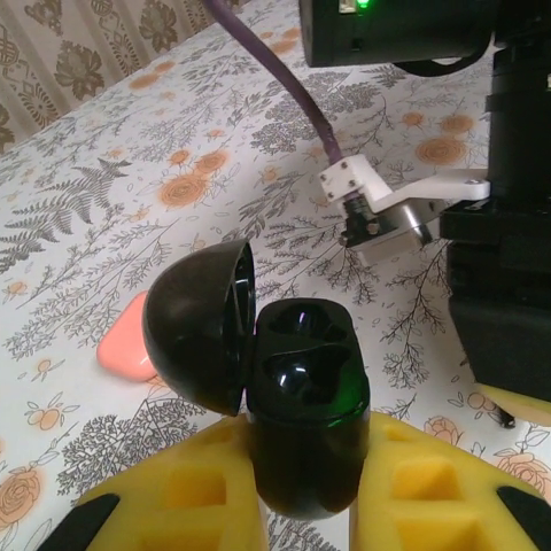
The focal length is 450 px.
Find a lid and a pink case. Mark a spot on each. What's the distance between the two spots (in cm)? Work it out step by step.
Lid: at (199, 315), depth: about 6.9 cm
Pink case: at (123, 356), depth: about 25.8 cm
Difference across the image: about 9.5 cm
Depth difference = 25.8 - 6.9 = 18.9 cm
Total distance = sqrt(difference across the image^2 + depth difference^2) = sqrt(9.5^2 + 18.9^2) = 21.2 cm
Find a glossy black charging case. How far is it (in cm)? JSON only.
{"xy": [293, 356], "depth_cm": 8.0}
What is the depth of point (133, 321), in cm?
27.2
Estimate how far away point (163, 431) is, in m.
0.24
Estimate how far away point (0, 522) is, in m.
0.23
